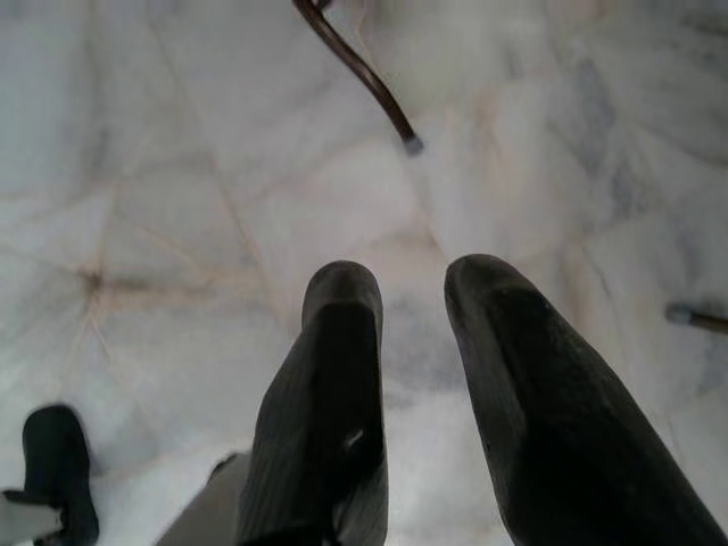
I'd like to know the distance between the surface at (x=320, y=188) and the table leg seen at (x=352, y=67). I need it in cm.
17.6 cm.
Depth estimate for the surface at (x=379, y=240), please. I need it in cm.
68.7 cm.
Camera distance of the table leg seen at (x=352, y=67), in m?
0.612 m.
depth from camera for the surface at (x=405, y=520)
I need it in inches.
24.4 in.
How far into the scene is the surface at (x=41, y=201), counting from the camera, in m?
0.668 m.
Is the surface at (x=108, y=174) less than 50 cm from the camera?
No.
